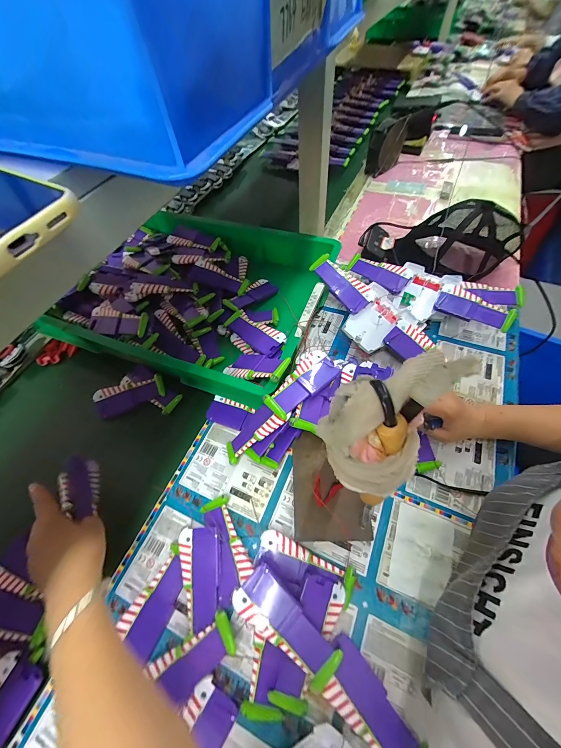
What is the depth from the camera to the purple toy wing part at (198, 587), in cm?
35.2
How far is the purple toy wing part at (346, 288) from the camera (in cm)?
50.6
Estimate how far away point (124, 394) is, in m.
0.495
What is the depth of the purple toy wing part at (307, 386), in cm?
41.1
